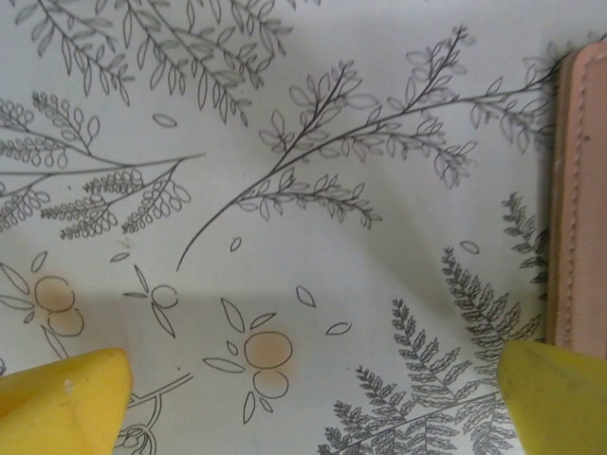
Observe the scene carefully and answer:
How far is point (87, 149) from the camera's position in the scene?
89mm

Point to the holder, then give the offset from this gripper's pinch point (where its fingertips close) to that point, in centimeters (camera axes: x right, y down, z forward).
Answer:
[580, 190], offset (6.4, -4.3, -0.6)

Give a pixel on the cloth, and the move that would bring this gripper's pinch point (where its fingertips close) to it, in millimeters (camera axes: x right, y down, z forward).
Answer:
[285, 95], offset (-7, -65, -8)

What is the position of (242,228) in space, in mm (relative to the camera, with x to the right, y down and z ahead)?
(-16, 0, 92)

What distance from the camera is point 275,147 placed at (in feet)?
0.288

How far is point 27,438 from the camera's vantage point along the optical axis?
0.207 ft

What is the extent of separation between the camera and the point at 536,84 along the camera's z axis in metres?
0.084

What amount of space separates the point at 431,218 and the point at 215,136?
5.6 cm

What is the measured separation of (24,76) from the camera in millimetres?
86

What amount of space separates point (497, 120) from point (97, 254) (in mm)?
103

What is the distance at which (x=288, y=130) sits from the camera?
0.285 feet

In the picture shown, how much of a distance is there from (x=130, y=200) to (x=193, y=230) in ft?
0.056

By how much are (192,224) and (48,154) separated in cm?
3.9

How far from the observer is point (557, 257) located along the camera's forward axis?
0.090 meters

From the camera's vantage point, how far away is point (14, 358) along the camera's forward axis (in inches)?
3.94

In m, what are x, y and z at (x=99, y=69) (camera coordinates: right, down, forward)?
(-0.048, -0.037, 0.085)
